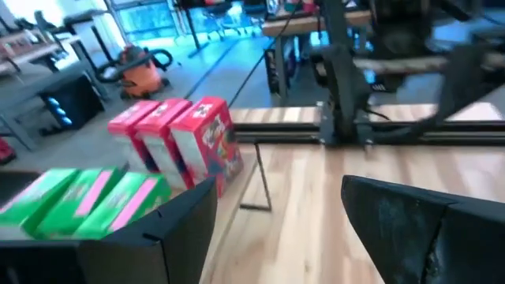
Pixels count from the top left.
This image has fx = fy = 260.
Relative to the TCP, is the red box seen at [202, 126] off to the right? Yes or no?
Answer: No.
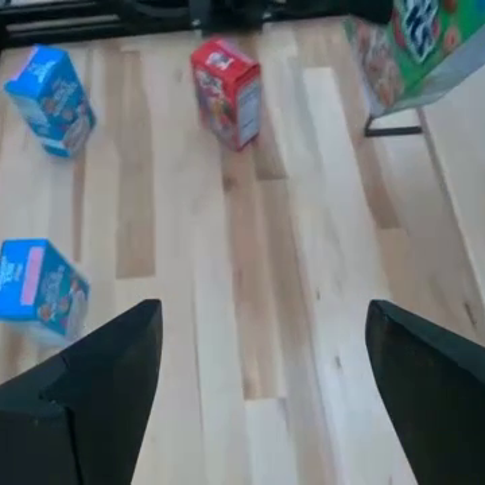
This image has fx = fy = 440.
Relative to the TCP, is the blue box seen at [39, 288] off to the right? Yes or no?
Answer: No.
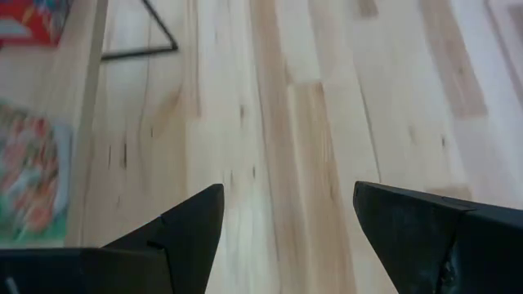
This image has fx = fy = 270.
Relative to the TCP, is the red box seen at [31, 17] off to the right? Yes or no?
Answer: No.
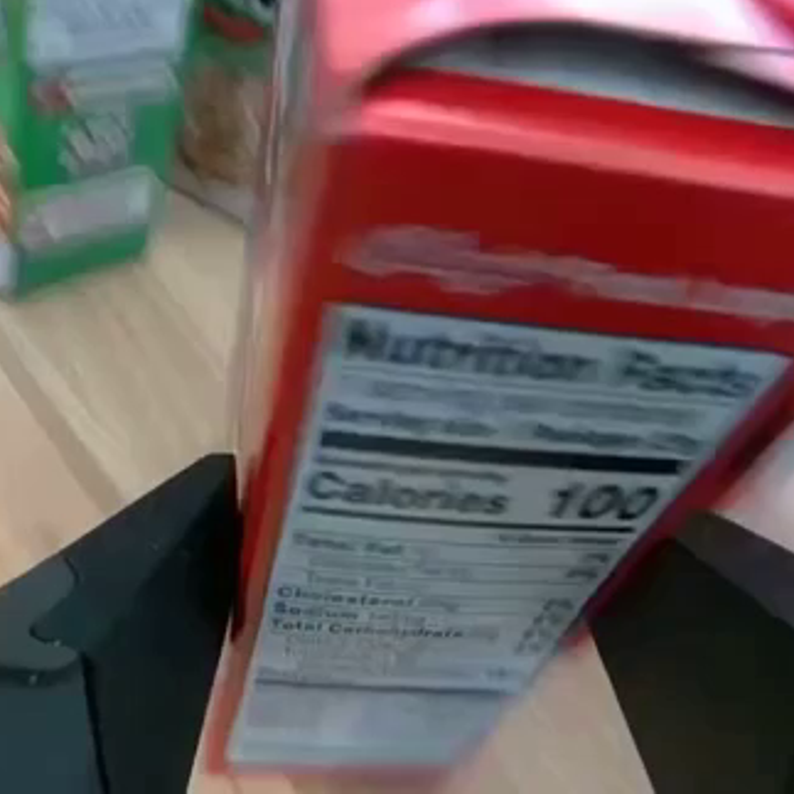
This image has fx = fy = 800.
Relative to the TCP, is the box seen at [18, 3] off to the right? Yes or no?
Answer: No.
